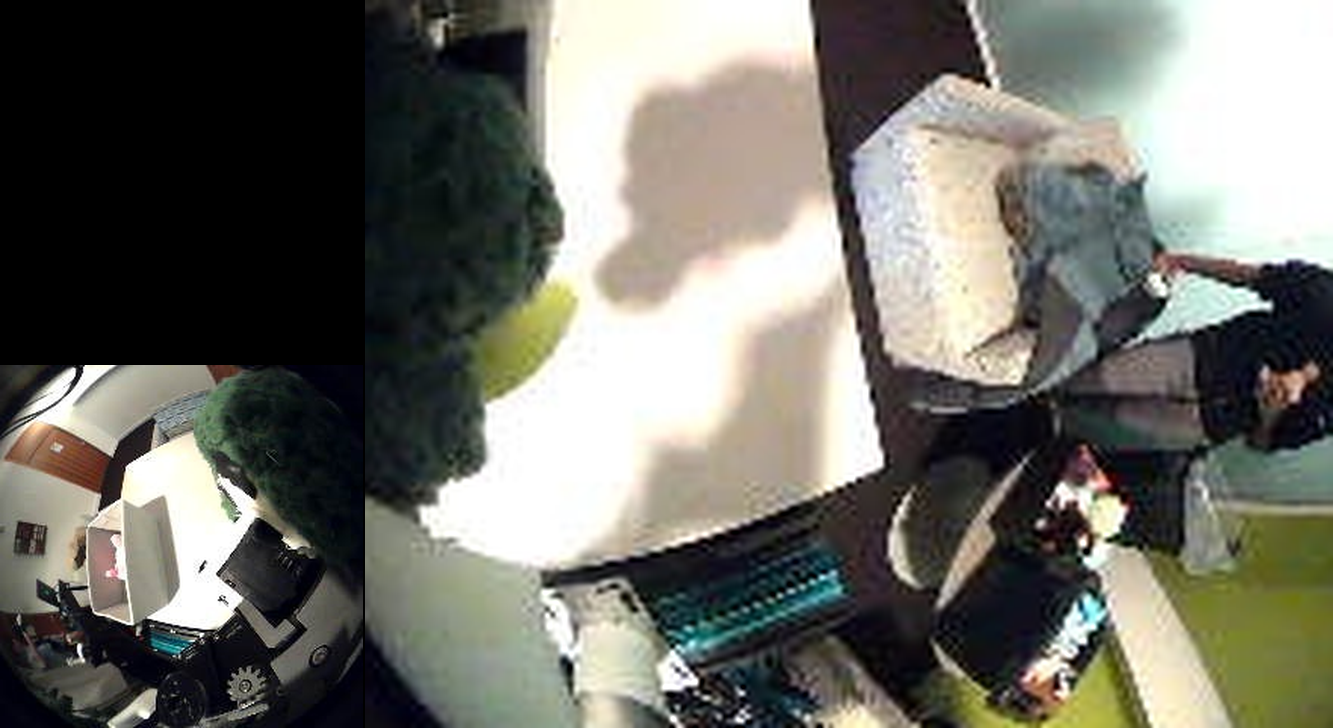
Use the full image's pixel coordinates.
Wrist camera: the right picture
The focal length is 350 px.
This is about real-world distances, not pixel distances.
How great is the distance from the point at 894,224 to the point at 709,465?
0.857 metres

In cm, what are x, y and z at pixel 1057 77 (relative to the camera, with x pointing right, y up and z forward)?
(115.1, 156.7, 126.4)

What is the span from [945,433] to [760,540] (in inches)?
47.01

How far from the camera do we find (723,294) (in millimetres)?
318

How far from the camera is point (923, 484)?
1.392 m

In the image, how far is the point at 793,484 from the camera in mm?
366

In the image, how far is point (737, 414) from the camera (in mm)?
334

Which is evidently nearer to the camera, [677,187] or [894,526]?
[677,187]

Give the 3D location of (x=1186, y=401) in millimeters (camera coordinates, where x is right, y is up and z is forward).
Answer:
(979, -172, 739)

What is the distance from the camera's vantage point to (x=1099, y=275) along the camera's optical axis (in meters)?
0.880

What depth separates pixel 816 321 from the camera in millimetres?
365

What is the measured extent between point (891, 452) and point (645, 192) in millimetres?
1228

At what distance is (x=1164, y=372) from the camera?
80.5cm

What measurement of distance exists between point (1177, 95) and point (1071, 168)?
1004mm

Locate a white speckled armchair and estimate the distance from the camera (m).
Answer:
[950,229], 0.852 m

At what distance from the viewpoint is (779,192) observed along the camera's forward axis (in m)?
0.331

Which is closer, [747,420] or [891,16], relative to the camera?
[747,420]

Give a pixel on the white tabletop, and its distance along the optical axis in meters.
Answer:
(704,257), 0.306 meters
